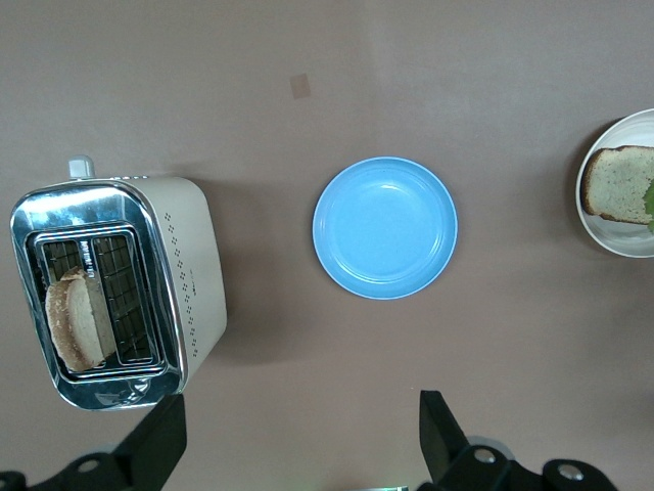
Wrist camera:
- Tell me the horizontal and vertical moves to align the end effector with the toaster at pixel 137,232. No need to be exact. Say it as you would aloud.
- Eighteen centimetres left, then six centimetres up.
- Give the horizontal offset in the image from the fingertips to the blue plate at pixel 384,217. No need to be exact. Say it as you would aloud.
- Nine centimetres right.
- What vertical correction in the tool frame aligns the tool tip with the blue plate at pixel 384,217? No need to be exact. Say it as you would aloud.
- Seven centimetres up.
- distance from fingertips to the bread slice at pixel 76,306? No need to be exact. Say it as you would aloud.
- Thirty-two centimetres.
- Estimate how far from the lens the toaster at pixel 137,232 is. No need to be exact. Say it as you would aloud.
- Thirty-nine centimetres.
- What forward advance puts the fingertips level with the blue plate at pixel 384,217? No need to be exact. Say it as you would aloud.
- Forty centimetres.
